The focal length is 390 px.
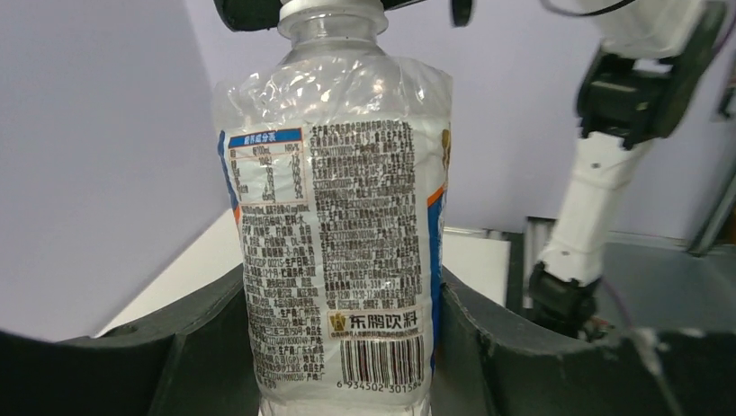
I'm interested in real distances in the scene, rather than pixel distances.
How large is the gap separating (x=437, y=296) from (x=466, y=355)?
0.019 metres

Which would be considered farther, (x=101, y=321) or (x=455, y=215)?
(x=455, y=215)

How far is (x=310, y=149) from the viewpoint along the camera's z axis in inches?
3.31

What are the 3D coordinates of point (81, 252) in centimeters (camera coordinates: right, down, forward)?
(-50.3, 7.7, 66.6)

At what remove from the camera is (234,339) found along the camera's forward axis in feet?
0.305

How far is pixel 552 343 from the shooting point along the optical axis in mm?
66

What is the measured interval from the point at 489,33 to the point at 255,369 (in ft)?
2.335

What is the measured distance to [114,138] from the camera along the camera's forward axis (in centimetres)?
70.3

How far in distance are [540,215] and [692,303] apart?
0.293m

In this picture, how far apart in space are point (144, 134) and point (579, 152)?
760mm

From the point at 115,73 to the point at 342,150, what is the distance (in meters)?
0.788

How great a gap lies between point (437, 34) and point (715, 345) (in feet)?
2.463

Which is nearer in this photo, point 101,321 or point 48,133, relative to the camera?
point 48,133

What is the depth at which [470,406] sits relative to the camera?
0.075 metres

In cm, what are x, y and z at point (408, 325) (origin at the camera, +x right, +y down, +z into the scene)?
(0.9, 2.7, 8.9)

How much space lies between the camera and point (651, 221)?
75.8 cm

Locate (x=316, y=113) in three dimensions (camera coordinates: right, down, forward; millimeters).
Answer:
(-11, -20, 84)

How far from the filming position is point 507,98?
72.6 centimetres

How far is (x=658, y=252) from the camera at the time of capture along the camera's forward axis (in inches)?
29.06

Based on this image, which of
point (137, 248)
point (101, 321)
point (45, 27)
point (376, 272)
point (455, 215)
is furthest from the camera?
point (455, 215)

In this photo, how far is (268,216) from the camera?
8.7 centimetres

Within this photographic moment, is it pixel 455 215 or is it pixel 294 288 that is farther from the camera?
pixel 455 215

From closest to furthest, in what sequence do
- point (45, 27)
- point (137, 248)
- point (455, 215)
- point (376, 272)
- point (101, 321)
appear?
point (376, 272), point (45, 27), point (101, 321), point (137, 248), point (455, 215)
